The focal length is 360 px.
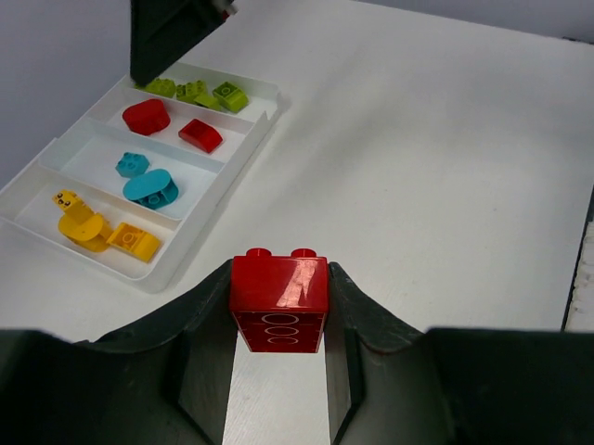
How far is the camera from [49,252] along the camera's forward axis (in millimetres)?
466

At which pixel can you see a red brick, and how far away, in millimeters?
(278, 295), 113 millimeters

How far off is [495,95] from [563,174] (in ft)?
0.52

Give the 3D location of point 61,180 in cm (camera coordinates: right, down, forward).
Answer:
(-32.5, -6.7, 50.3)

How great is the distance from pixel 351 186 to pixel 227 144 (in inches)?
7.58

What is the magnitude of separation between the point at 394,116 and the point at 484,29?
0.870ft

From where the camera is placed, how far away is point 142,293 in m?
0.42

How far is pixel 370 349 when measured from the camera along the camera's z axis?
0.06 meters

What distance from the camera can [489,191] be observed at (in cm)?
44.6

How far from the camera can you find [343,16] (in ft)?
2.21

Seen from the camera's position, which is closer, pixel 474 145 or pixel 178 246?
pixel 178 246

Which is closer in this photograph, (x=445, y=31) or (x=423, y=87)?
(x=423, y=87)

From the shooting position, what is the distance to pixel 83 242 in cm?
43.5

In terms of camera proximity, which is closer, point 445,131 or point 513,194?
point 513,194

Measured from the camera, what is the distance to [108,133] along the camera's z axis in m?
0.55

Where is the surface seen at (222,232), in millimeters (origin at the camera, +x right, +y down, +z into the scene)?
(-89, 5, 456)

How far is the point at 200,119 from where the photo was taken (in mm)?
552

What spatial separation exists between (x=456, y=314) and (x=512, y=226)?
0.13 meters
